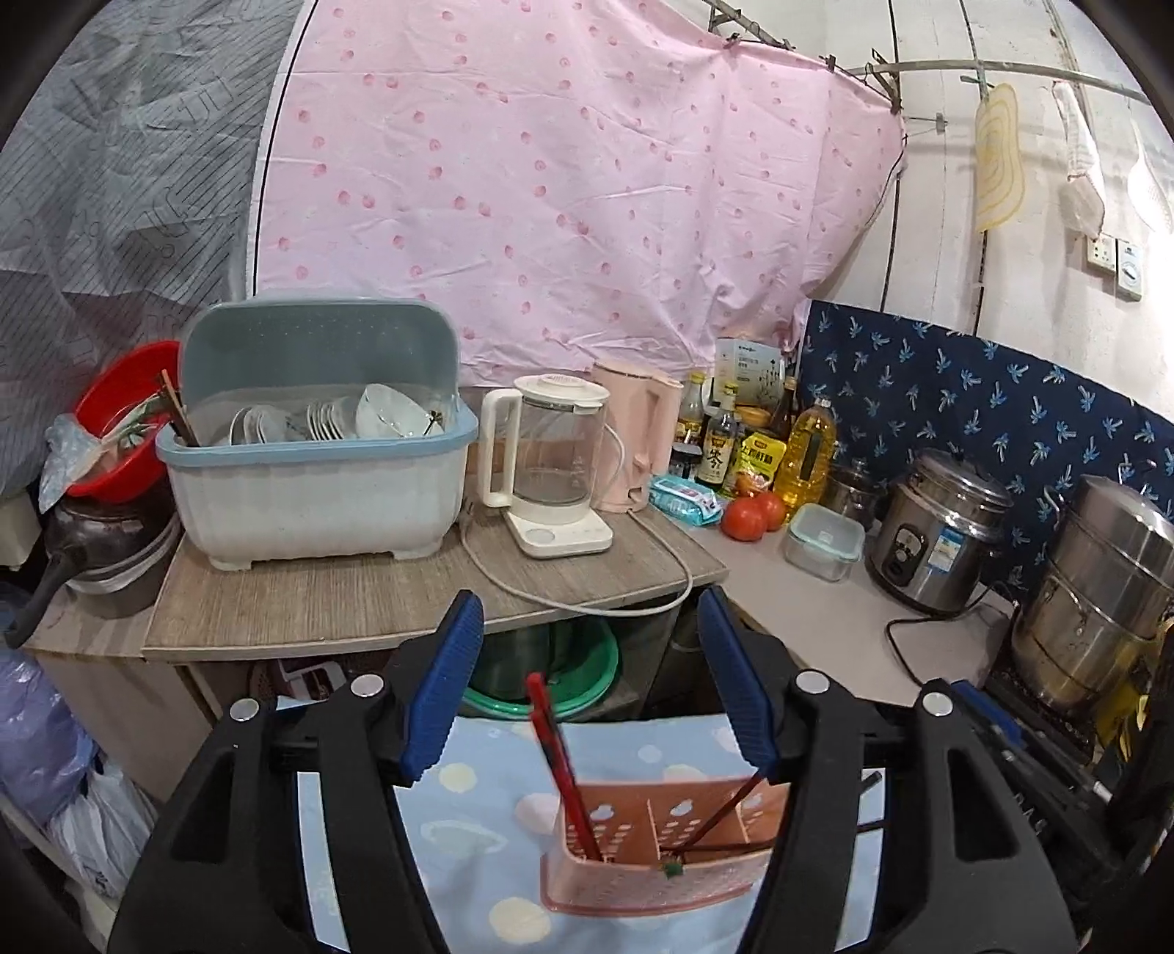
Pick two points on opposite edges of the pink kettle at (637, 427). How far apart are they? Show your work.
Real span ≈ 25.5 cm
Edge pixels: (637, 364), (638, 509)
Apparent span = sqrt((638 - 637)^2 + (509 - 364)^2) = 145 px
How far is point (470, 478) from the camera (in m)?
0.64
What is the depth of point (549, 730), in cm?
21.8
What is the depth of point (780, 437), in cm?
96.9
